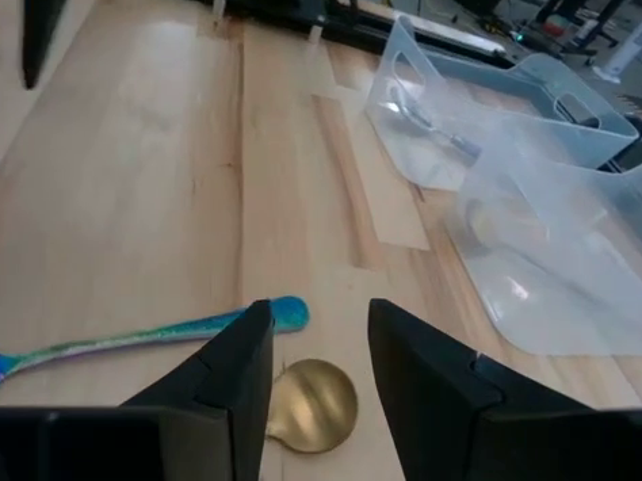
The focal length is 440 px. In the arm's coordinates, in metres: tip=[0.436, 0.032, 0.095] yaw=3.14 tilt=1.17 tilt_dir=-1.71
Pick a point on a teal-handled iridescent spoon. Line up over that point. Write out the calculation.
Teal-handled iridescent spoon: pixel (114, 344)
Where the gripper would land: (235, 459)
Offset right in the picture ≈ -0.059 m
Offset up in the picture ≈ 0.041 m
Picture right, in the arm's axes = (cos(yaw), sin(yaw)) = (cos(3.14), sin(3.14)) = (-1.000, 0.002)
Picture up, in the arm's axes = (-sin(yaw), cos(yaw)) = (-0.002, -1.000)
Move = offset right · picture right + offset up · picture up = -0.059 · (-1.000, 0.002) + 0.041 · (-0.002, -1.000) = (0.059, -0.041) m
Goal = tip + move = (0.436, 0.032) + (0.059, -0.041) = (0.495, -0.009) m
Distance to move = √(0.059² + (-0.041)²) = 0.072 m
Lined up before moving (within 0.02 m)? 0.072 ≥ 0.02, so no
